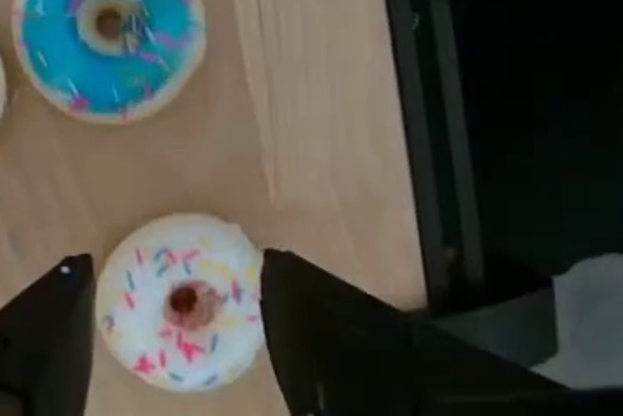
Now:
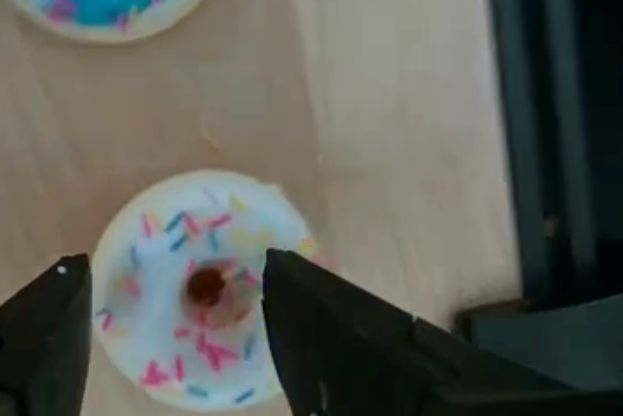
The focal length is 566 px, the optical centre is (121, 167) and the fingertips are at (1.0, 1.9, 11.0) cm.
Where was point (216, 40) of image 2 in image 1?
[192, 117]
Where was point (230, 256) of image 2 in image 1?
[200, 279]
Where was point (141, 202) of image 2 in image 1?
[136, 237]
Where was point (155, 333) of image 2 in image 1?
[145, 333]
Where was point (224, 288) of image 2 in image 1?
[197, 301]
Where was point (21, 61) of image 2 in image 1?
[49, 136]
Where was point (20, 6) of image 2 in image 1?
[49, 99]
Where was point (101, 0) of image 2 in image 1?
[108, 97]
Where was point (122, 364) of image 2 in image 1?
[120, 356]
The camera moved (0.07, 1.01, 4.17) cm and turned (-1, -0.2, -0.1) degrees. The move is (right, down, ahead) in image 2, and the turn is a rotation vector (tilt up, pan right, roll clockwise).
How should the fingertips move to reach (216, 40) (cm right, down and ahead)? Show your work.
Match in image 1: (192, 117)
Lens distortion: small
Corrected for the turn = (192, 117) rotated by (1, 0.2, 0.1) degrees = (194, 107)
Disparity in y = 107 - 40 = 67 px
Pixels from centre = 107 - 167 = -60 px
Depth = (focal length * move down - pixels from centre * move ahead) / disparity = (566 * 1.01 - (-60) * 4.17) / 67 = (571.66 - (-250.2)) / 67 = 821.86 / 67 = 12.3 cm
Right of the camera = (x - centre x) * depth / focal length = (216 - 121) * 12.3 / 566 = 2.1 cm
Down from the camera = (y - centre y) * depth / focal length = (40 - 167) * 12.3 / 566 = -2.8 cm
Offset = (right, down, depth) - fingertips = (2.1, -2.8, 12.3) - (1.0, 1.9, 11.0) = (1.1, -4.7, 1.3) cm
Between the fingers? no
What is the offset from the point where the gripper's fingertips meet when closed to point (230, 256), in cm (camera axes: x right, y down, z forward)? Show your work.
Match in image 1: (200, 279)
Lens distortion: small
Corrected for the turn = (200, 279) rotated by (1, 0.2, 0.1) degrees = (202, 269)
Disparity in x = 202 - 230 = -28 px
Pixels from centre = 202 - 121 = 81 px
Depth = (focal length * move right - pixels from centre * move ahead) / disparity = (566 * 0.07 - 81 * 4.17) / (-28) = (39.62 - 337.77) / (-28) = -298.15 / (-28) = 10.6 cm
Right of the camera = (x - centre x) * depth / focal length = (230 - 121) * 10.6 / 566 = 2.0 cm
Down from the camera = (y - centre y) * depth / focal length = (256 - 167) * 10.6 / 566 = 1.7 cm
Offset = (right, down, depth) - fingertips = (2.0, 1.7, 10.6) - (1.0, 1.9, 11.0) = (1.0, -0.2, -0.4) cm
Between the fingers? yes
